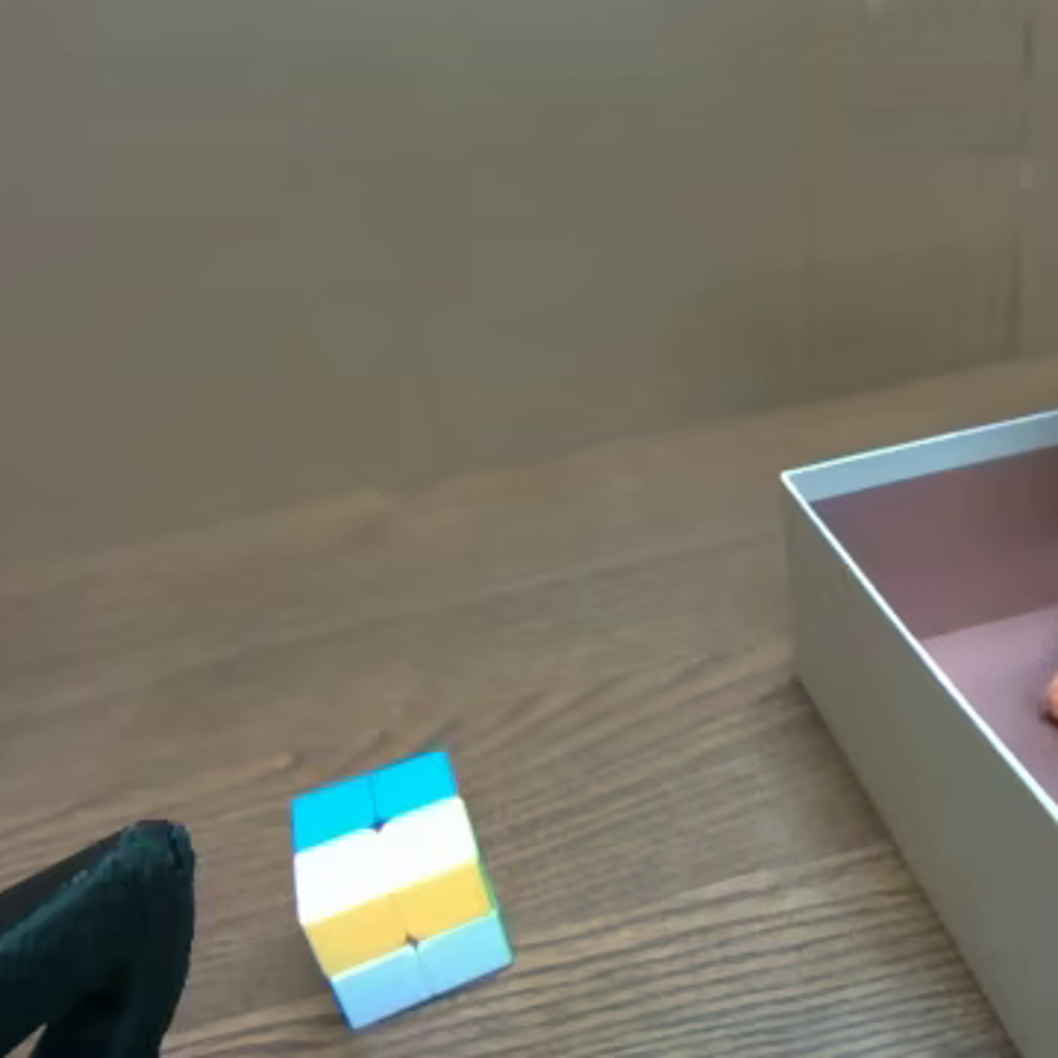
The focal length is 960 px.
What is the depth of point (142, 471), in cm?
57.5
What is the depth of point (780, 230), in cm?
58.6
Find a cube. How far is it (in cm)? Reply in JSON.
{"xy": [398, 906], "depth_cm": 26.0}
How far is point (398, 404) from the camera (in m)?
0.59
